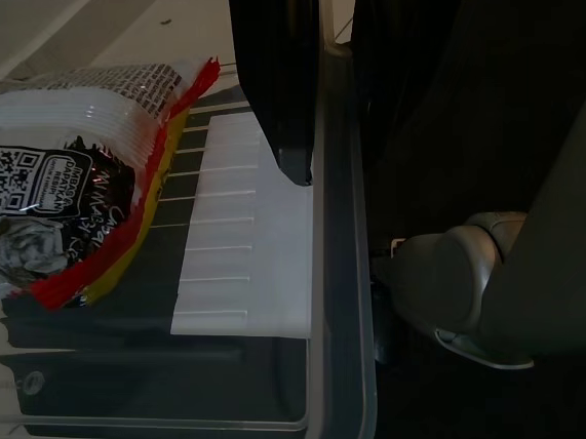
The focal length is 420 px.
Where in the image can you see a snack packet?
(52, 197)

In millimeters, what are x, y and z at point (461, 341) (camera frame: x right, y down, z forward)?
(126, 91, 314)

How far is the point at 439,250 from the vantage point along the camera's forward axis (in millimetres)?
317

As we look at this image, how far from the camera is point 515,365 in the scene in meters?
0.316

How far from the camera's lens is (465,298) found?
29.3 centimetres

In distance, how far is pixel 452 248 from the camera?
301 mm

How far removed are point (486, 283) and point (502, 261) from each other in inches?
0.74

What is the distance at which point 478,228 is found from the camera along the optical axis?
11.44 inches

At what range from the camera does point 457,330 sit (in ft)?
1.011

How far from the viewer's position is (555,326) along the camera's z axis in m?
0.242

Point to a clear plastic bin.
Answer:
[339,280]

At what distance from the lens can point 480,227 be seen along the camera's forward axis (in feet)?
0.957

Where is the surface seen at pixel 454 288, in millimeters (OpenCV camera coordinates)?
(117, 50, 304)
